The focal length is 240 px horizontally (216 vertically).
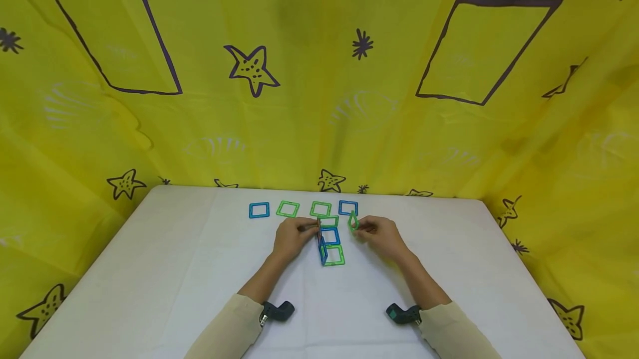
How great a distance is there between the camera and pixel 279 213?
0.649 meters

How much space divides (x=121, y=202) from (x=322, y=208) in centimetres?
54.5

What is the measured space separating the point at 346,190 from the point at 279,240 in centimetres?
26.9

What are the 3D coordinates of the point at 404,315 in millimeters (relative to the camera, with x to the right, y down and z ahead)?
(164, 279, 437)

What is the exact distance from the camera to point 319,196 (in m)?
0.703

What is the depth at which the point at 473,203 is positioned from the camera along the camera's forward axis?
69.8 cm

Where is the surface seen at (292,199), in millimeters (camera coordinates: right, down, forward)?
(-67, 62, 692)

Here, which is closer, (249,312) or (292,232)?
(249,312)

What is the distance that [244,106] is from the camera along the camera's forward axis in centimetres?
50.7

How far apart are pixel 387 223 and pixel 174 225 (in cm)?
53.2

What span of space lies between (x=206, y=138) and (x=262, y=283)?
1.269 feet

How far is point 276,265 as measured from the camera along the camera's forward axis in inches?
19.17

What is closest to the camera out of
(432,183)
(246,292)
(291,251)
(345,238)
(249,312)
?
(249,312)

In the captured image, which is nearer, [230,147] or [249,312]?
[249,312]

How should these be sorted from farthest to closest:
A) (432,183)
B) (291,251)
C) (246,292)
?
(432,183) > (291,251) > (246,292)

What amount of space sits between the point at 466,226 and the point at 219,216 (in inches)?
26.09

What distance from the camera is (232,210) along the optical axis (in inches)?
25.87

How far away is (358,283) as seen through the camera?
0.511 m

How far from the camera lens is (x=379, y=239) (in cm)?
50.1

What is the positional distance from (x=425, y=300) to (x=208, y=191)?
24.70 inches

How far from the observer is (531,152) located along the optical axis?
567 millimetres

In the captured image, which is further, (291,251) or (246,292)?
(291,251)

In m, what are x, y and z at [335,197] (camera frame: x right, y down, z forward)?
(0.058, 0.057, 0.706)
